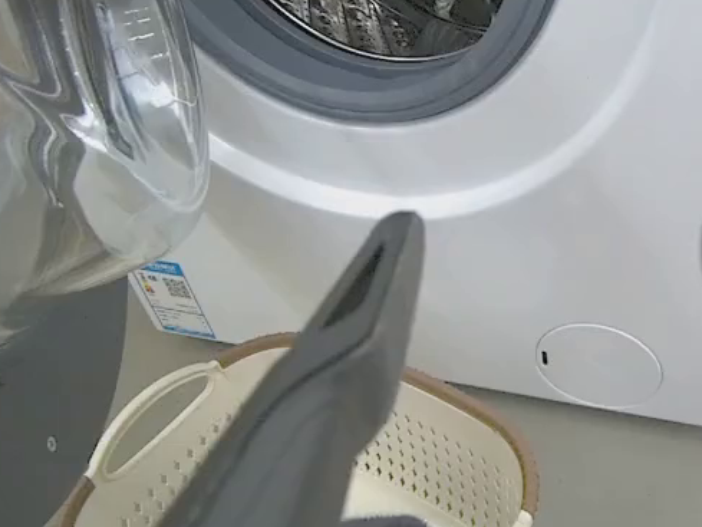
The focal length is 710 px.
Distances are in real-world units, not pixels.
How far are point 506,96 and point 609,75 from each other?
7.8cm

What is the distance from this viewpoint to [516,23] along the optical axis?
44.0 cm

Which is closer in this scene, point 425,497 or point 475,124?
point 475,124

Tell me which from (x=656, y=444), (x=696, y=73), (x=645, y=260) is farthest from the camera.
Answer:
(x=656, y=444)

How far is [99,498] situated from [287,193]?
25.7cm

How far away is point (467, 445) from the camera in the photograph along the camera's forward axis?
55.5cm

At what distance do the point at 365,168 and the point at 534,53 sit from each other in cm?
18.4

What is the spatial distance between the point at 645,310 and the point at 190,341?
0.540 metres

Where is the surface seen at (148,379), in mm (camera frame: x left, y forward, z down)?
(208, 857, 121)

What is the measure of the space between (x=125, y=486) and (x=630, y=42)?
1.566 feet

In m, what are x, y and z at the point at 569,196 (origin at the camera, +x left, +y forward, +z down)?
(-0.155, 0.491, -0.048)

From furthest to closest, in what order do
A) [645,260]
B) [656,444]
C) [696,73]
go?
[656,444]
[645,260]
[696,73]

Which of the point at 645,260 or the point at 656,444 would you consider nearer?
the point at 645,260

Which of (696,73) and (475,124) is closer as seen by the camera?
(696,73)

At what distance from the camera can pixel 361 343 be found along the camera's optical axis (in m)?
0.087

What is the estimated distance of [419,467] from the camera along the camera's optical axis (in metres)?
0.622

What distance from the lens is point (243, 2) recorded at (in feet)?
1.975

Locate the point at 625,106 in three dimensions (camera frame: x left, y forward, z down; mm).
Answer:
(-173, 423, -100)

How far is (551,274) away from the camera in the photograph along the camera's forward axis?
1.805 feet

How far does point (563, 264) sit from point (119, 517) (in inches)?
14.55

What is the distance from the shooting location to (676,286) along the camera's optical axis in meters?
0.501

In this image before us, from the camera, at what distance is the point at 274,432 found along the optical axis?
3.08 inches

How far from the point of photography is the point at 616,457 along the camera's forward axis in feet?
2.071
